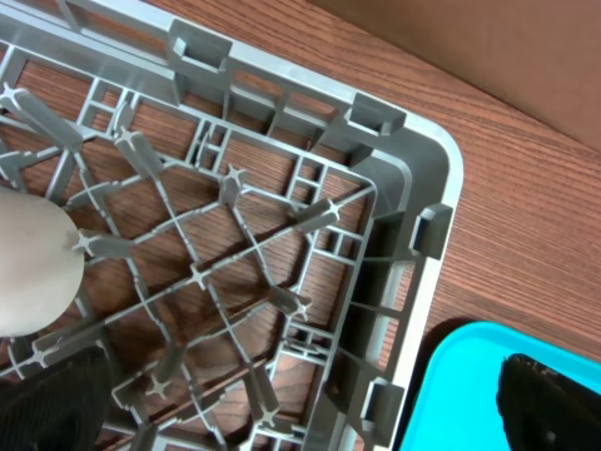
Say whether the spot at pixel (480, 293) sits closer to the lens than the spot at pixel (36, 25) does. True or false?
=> false
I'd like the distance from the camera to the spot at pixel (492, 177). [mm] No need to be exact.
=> The camera is 335 millimeters from the spot at pixel (492, 177).
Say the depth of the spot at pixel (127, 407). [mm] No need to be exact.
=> The spot at pixel (127, 407) sits about 247 millimeters away.
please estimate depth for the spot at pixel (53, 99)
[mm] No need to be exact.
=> The depth is 269 millimeters.
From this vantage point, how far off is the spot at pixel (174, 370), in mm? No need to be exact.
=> Close to 225 millimeters.
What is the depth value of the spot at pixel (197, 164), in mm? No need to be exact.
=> Roughly 274 millimeters.
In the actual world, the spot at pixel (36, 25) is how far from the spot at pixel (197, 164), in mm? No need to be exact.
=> Roughly 112 millimeters.
